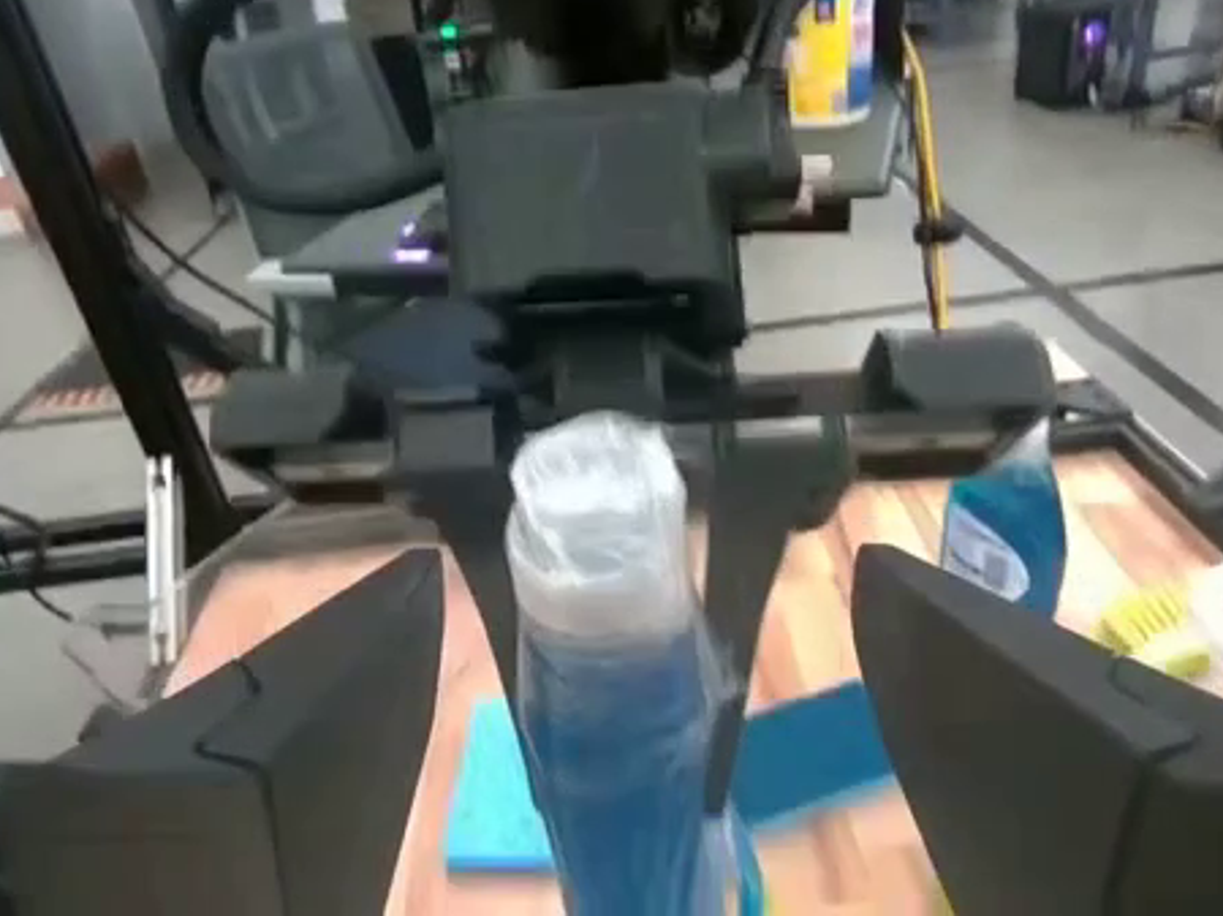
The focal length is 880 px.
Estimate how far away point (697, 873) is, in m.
0.166
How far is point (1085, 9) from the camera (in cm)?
422.9
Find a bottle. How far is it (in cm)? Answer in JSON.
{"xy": [607, 648], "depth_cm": 14.5}
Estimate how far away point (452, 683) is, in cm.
57.3
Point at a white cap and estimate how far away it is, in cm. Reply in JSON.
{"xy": [593, 515], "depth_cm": 14.1}
